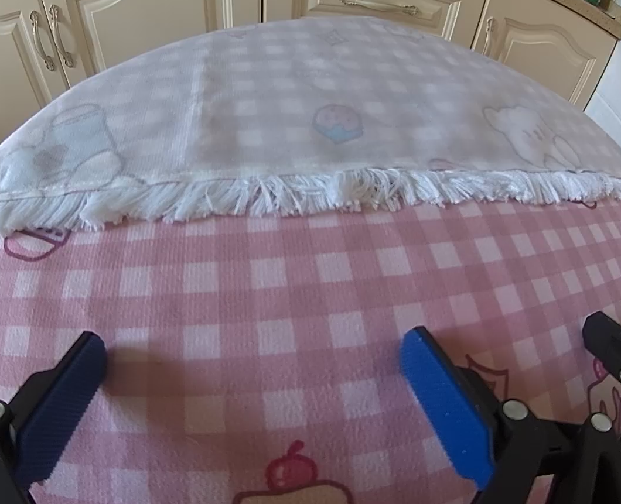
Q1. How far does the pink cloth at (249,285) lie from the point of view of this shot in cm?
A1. 12.2 centimeters.

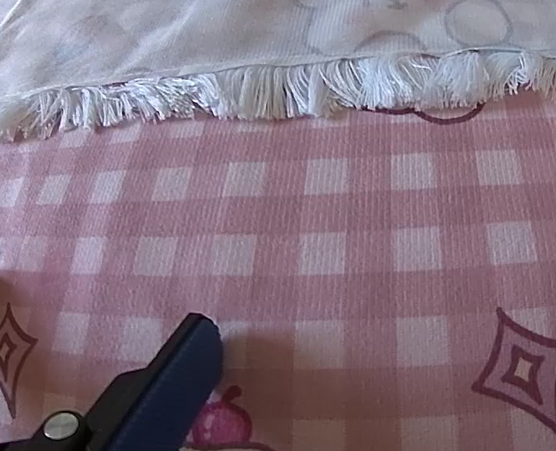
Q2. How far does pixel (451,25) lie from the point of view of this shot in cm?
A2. 16.0 centimeters.

